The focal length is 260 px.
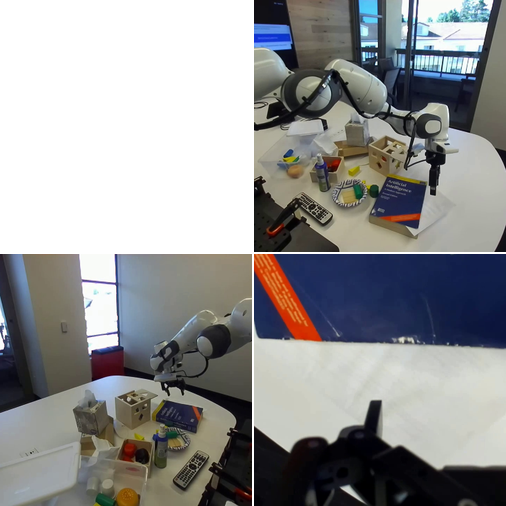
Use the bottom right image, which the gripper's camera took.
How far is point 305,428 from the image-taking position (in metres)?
0.333

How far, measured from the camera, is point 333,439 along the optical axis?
1.048 feet

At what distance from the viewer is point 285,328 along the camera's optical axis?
8.90 inches

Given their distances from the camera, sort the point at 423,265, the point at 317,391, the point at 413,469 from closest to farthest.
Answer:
1. the point at 413,469
2. the point at 423,265
3. the point at 317,391

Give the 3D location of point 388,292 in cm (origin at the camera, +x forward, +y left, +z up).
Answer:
(17.9, -0.6, 6.1)

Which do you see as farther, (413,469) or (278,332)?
(278,332)

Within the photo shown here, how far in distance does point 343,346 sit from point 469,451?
156 millimetres

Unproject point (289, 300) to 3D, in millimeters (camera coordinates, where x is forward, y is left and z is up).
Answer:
(211, 71, 63)

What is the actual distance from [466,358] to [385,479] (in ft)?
0.446

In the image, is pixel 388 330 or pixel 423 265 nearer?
pixel 423 265

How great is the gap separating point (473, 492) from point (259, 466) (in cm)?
217.7

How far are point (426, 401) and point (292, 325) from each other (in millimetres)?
133

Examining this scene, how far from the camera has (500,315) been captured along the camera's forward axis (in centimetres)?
15.7

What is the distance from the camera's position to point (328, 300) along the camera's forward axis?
19.9 cm

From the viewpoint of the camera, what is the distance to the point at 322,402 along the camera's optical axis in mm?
296

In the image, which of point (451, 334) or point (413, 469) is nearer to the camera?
point (413, 469)

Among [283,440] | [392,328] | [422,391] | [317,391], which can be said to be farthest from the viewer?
[283,440]

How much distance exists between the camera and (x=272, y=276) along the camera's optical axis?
0.678 ft

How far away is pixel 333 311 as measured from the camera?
0.202m

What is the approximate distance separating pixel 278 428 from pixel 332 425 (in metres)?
0.091

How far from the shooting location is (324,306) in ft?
0.665

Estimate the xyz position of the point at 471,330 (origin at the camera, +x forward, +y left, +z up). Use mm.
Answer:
(168, -62, 33)

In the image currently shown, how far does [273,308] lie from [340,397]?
0.347ft
